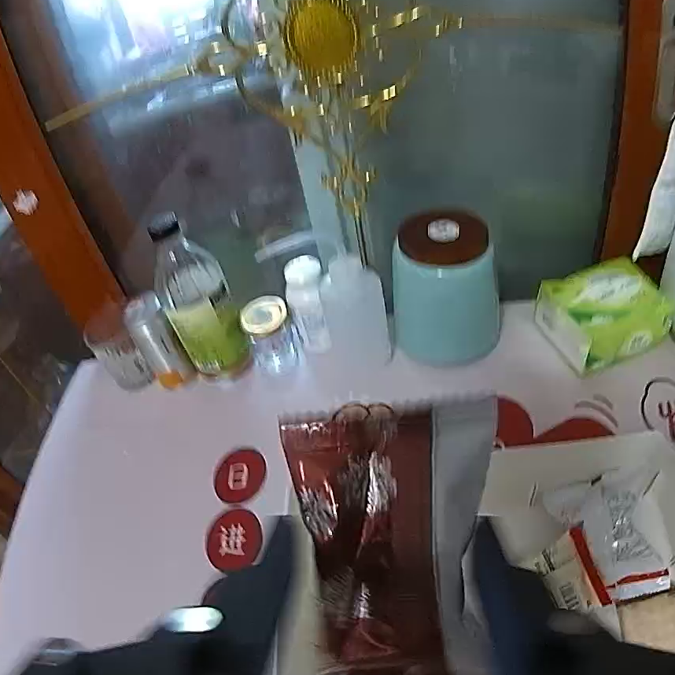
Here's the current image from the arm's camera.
Suppose the teal jar and the green tissue pack swapped positions. From the camera's view, which side of the teal jar would the green tissue pack sit on, left or right?

left

If the teal jar were mistakenly moved to exactly where the green tissue pack is, would it shift to the left or right?

right

